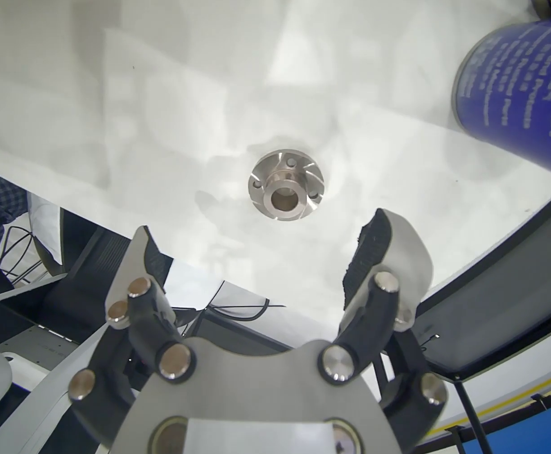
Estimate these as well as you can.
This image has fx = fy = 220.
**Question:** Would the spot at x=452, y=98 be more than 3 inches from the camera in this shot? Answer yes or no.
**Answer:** yes

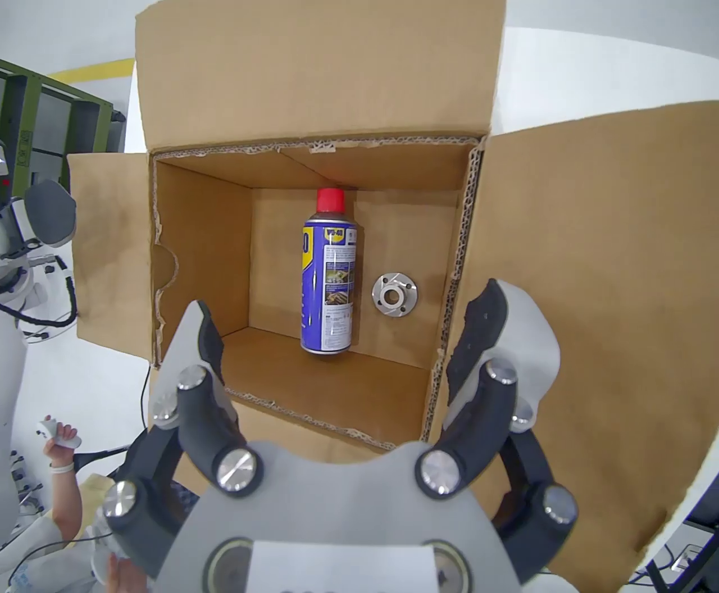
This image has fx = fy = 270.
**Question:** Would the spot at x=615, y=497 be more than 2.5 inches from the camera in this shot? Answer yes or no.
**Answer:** yes

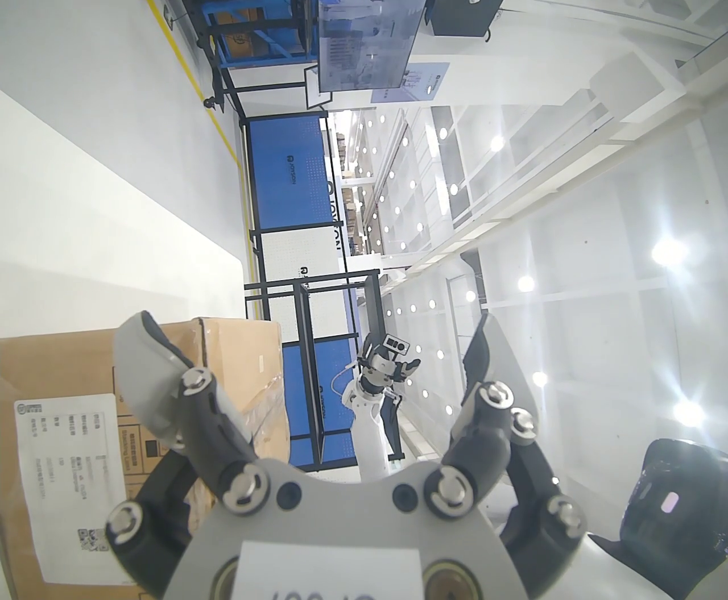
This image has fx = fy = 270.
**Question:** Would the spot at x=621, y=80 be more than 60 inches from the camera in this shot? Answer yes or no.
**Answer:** yes

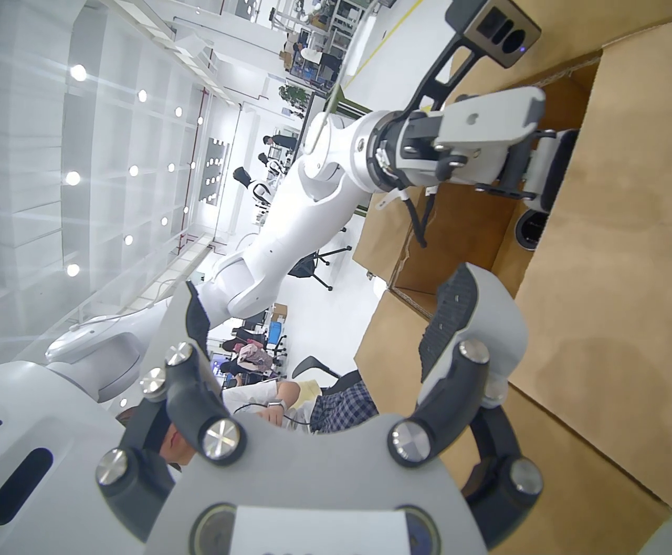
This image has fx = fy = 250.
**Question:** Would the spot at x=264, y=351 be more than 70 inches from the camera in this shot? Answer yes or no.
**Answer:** yes

